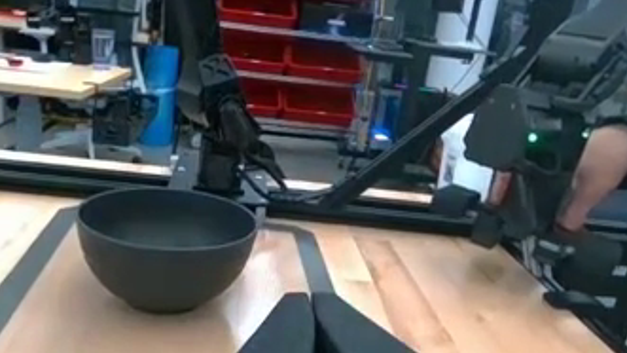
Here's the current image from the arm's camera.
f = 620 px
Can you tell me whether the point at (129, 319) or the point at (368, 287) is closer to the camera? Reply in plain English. The point at (129, 319) is nearer the lens.
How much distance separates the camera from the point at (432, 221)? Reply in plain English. Estimated at 829mm.
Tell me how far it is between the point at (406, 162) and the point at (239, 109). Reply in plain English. Straight line: 231mm.
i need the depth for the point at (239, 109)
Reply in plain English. The depth is 736mm.
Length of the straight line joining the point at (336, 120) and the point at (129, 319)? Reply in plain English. It's about 3691mm.
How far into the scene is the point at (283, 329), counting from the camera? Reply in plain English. Depth: 87mm.
